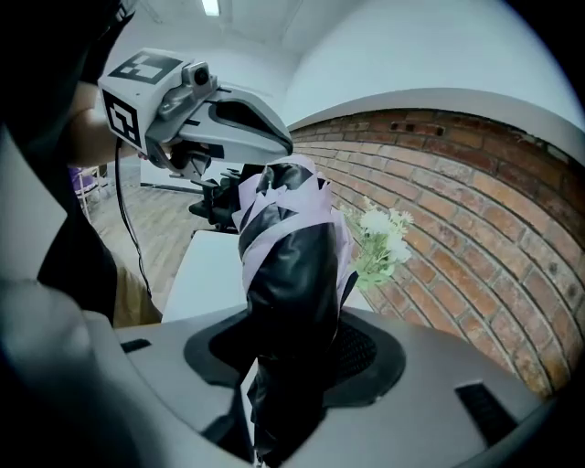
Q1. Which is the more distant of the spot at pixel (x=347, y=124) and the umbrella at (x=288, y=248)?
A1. the spot at pixel (x=347, y=124)

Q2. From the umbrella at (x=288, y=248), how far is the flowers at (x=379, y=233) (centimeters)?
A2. 27.3 centimeters

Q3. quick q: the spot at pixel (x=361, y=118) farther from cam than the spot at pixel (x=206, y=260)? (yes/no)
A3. yes

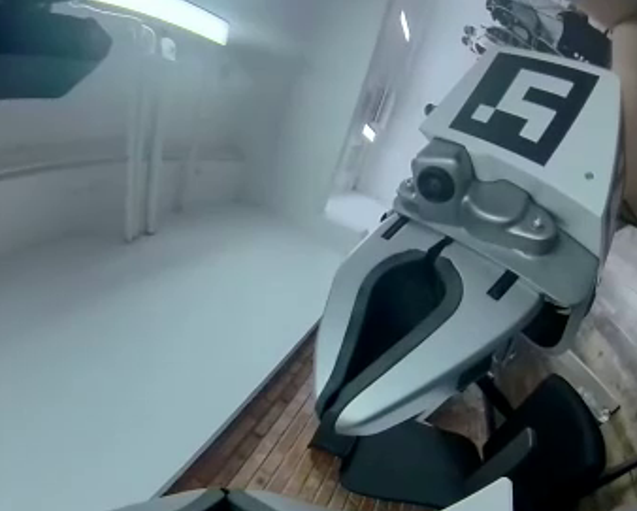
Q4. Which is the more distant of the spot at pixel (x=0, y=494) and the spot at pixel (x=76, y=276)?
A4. the spot at pixel (x=76, y=276)

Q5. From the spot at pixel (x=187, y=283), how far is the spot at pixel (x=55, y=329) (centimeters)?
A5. 75.9 centimeters

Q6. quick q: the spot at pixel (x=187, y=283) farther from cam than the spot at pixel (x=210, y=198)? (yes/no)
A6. no

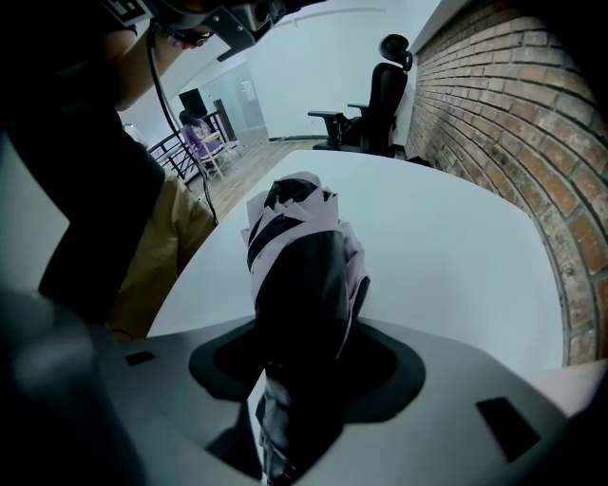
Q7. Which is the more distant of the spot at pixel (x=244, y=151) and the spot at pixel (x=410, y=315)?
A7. the spot at pixel (x=244, y=151)

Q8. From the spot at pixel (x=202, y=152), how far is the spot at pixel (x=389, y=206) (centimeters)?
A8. 225.3 centimeters

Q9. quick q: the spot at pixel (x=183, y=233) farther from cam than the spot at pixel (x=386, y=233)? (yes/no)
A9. yes

